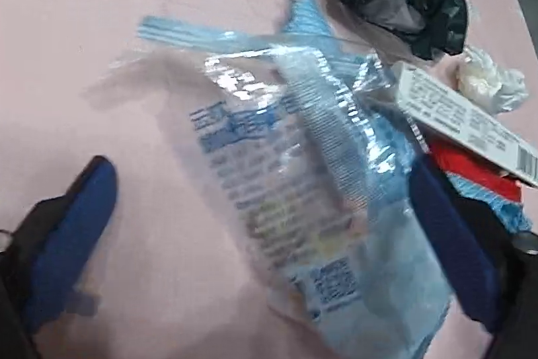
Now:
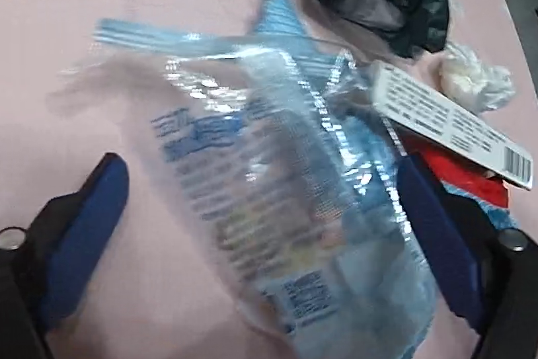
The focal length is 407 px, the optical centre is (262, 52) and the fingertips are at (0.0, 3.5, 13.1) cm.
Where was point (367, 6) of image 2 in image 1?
[390, 10]
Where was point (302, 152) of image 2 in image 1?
[331, 145]
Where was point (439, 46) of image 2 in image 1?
[458, 49]
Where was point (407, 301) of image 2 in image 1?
[426, 290]
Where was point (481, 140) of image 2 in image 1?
[496, 139]
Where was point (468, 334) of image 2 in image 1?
[481, 335]
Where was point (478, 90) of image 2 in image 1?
[493, 92]
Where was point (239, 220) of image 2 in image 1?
[270, 209]
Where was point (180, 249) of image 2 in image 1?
[213, 237]
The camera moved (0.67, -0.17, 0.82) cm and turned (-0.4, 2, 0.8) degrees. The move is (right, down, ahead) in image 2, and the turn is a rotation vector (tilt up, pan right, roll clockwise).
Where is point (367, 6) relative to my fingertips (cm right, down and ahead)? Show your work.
In image 1: (390, 10)
Lens distortion: small
Corrected for the turn = (390, 10) rotated by (0.4, -2, -0.8) degrees = (374, 6)
Disparity in x = 374 − 367 = 7 px, too small to triangulate
Depth by eye ≈ 19.6 cm
Right of the camera ≈ 5.2 cm
Down from the camera ≈ -2.3 cm
Offset = (right, down, depth) − fingertips = (5.2, -2.3, 19.6) − (0.0, 3.5, 13.1) = (5.2, -5.8, 6.5) cm
Is that point where the fingertips would close? no
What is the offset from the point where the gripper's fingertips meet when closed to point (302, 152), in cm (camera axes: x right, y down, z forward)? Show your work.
In image 1: (331, 145)
Lens distortion: too large to triangulate
Depth by eye ≈ 13.6 cm
Right of the camera = (x − centre x) × depth ÷ focal length = (302 − 262) × 13.6 ÷ 407 = 1.3 cm
Down from the camera = (y − centre y) × depth ÷ focal length = (152 − 52) × 13.6 ÷ 407 = 3.3 cm
Offset = (right, down, depth) − fingertips = (1.3, 3.3, 13.6) − (0.0, 3.5, 13.1) = (1.3, -0.2, 0.5) cm
Is that point where the fingertips would close? maybe
